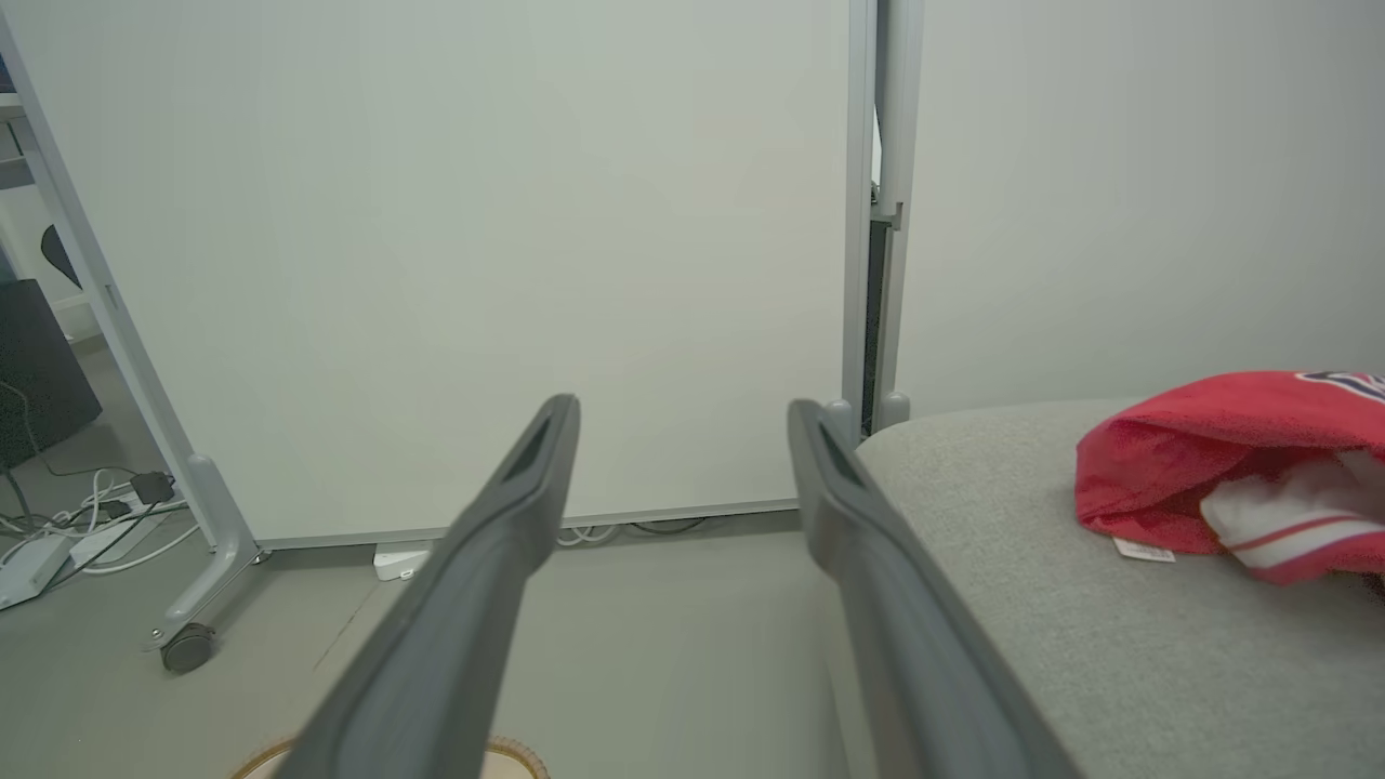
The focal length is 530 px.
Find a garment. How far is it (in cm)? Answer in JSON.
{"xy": [1242, 434], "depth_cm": 22.8}
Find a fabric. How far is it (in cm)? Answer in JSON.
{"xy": [1195, 672], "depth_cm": 21.8}
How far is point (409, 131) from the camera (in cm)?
59.7
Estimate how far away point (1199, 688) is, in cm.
21.1
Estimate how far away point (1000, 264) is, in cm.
66.8
